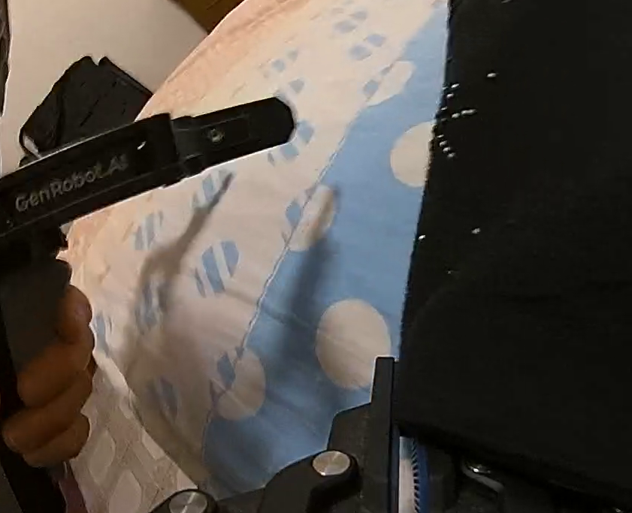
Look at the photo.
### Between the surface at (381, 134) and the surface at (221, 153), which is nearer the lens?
surface at (221, 153)

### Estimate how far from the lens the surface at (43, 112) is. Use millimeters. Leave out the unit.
1708

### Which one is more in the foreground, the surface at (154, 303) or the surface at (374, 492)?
surface at (374, 492)

